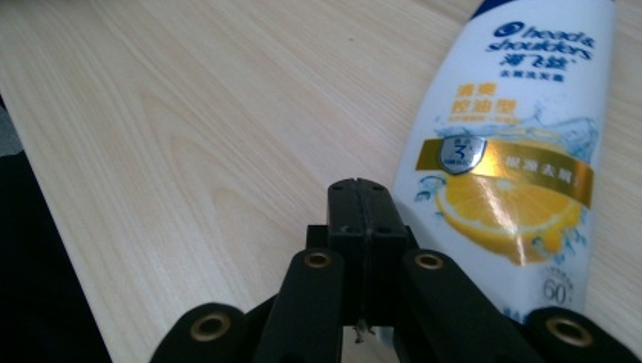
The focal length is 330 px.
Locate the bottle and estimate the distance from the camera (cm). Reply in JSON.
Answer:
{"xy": [517, 141], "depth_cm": 10.7}

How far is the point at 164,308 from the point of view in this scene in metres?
0.132

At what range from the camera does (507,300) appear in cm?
7.7

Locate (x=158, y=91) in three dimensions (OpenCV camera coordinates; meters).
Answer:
(-0.093, -0.052, 0.190)

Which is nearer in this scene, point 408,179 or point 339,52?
point 408,179

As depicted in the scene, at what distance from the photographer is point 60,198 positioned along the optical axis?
6.54 inches

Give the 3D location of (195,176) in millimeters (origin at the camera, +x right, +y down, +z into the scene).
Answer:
(-60, -2, 158)

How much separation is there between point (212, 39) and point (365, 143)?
4.82 inches

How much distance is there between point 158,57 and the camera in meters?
0.204

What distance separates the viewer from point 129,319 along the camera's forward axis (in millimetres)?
132

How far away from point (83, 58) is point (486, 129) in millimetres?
243

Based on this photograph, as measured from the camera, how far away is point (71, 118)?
0.629ft

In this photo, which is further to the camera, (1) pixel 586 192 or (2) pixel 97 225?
(2) pixel 97 225

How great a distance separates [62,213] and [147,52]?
0.108 meters

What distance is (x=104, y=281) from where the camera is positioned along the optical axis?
5.57 inches

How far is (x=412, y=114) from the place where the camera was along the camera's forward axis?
154 mm

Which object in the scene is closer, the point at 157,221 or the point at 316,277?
the point at 316,277

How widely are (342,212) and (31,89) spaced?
23.7 centimetres
